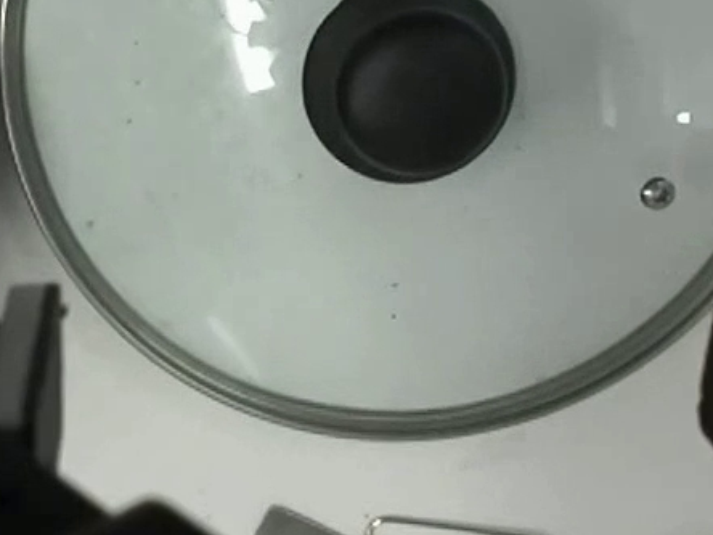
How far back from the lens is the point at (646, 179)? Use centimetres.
39.9
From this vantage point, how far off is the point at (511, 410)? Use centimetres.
41.6
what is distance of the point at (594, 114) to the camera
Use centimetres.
39.1
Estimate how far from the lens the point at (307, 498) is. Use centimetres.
42.9
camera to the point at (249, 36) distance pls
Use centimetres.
37.5
